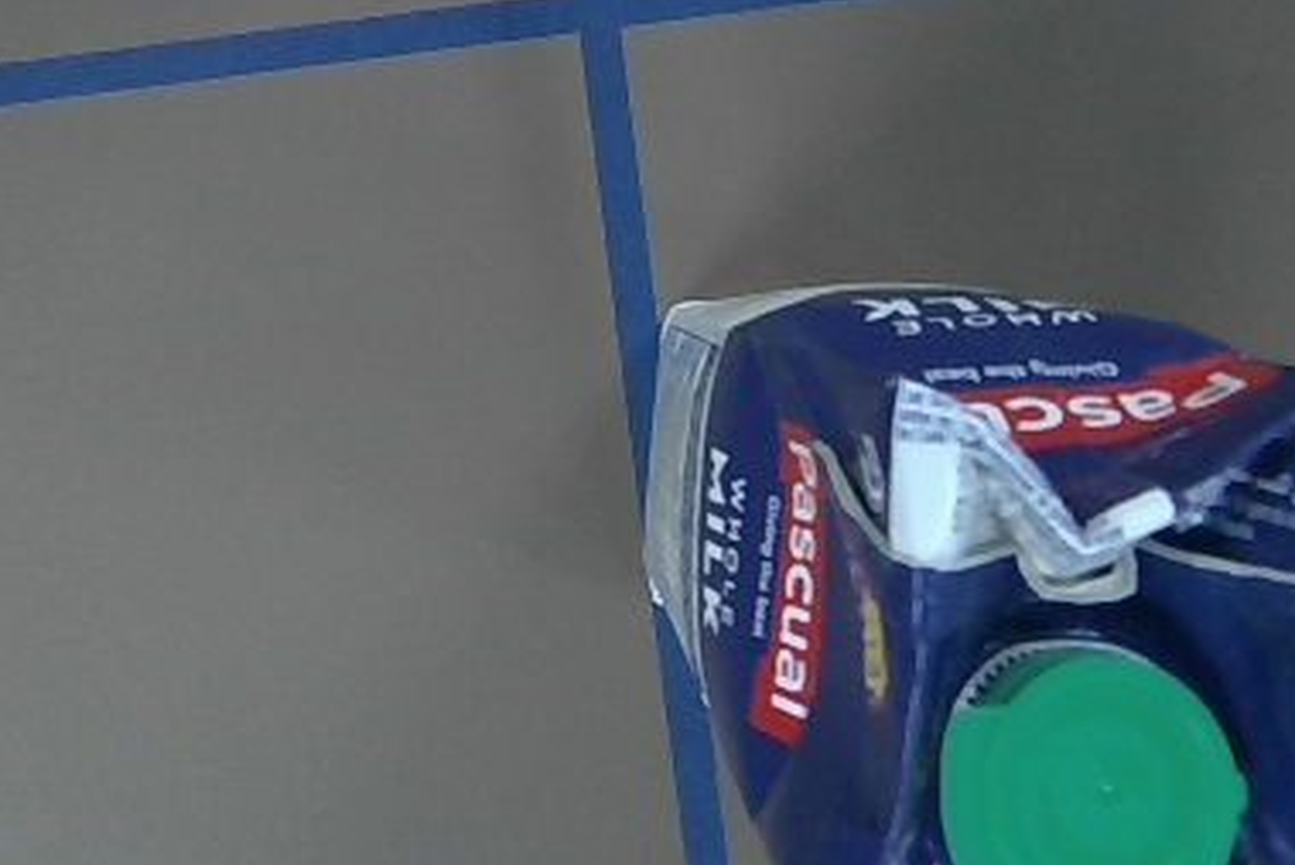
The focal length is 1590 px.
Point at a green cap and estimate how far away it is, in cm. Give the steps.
Location: (1091, 784)
Edges: (946, 744), (1234, 829)
Apparent span = √((1234 - 946)² + (829 - 744)²) = 300 px
True span ≈ 3.3 cm
Distance = focal length · true span / apparent span = 1590 · 3.3 / 300 = 17.5 cm
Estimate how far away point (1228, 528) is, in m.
0.18
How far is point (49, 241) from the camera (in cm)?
37.4
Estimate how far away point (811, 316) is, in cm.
24.3
